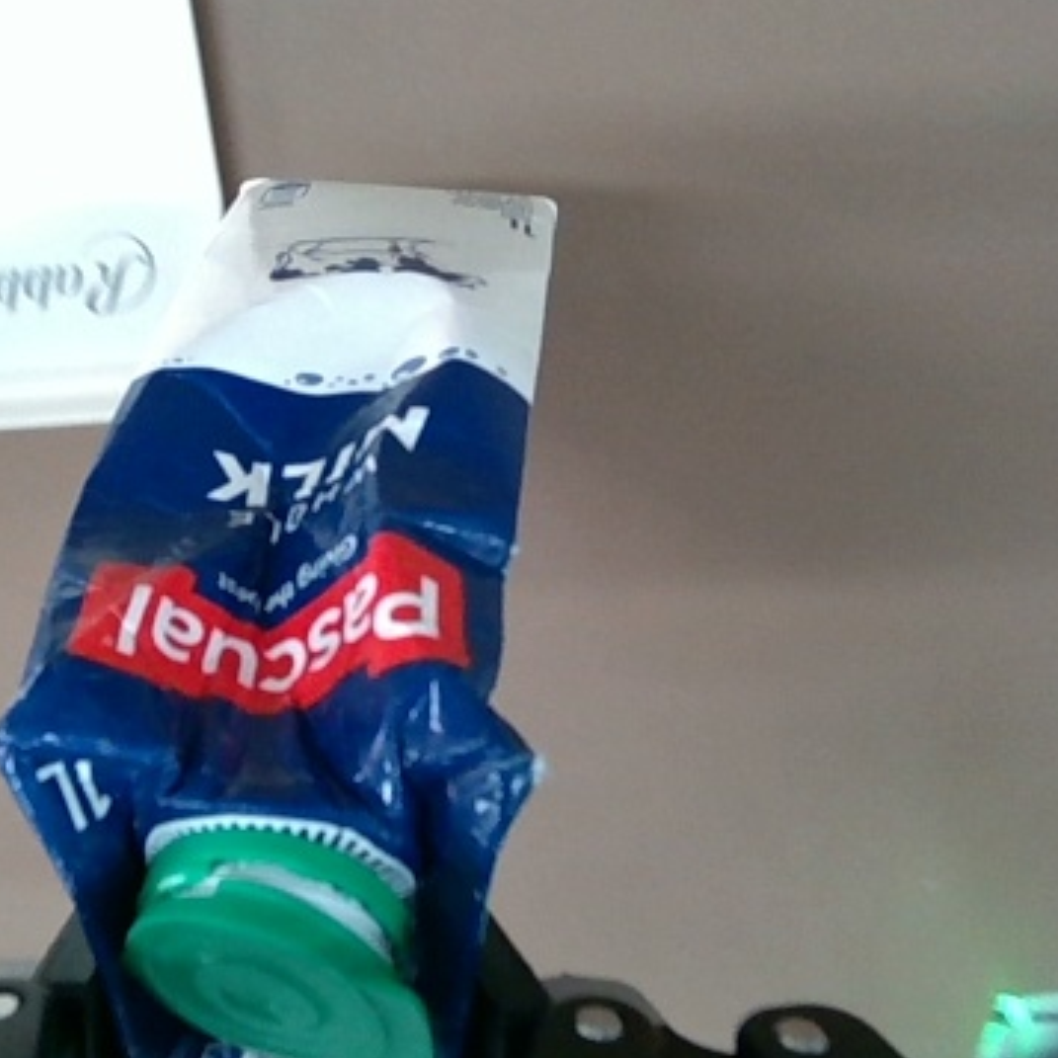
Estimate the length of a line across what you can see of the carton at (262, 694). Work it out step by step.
True size ≈ 5.1 cm
Opposite edges: (23, 688), (491, 701)
Size in the image = √((491 − 23)² + (701 − 688)²) = 468 px
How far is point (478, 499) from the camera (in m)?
0.154
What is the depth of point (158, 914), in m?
0.121
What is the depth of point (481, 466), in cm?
16.1
